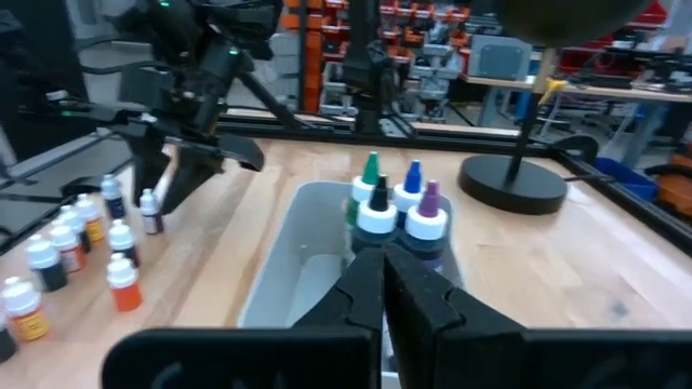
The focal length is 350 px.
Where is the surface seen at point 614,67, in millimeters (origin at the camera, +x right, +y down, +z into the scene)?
(2643, -1277, 3450)

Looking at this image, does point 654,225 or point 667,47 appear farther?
point 667,47

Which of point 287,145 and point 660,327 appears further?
point 287,145

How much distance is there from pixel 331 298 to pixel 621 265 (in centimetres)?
43.9

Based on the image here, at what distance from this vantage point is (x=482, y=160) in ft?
1.851

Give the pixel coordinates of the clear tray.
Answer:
(292,269)

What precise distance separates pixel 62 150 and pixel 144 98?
2855mm

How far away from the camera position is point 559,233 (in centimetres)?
43.1

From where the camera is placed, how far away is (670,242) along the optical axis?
0.431 metres

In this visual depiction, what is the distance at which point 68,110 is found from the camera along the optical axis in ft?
2.150

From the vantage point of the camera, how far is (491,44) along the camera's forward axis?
2.063m

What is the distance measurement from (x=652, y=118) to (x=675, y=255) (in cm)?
285.5

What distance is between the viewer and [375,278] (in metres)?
0.079

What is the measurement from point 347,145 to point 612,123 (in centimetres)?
475.0

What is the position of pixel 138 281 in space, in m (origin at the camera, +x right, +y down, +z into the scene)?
(-0.184, 0.075, 0.308)

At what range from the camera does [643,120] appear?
2.563 metres

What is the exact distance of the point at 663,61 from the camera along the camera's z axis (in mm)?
2563

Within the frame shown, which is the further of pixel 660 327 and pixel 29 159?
pixel 29 159
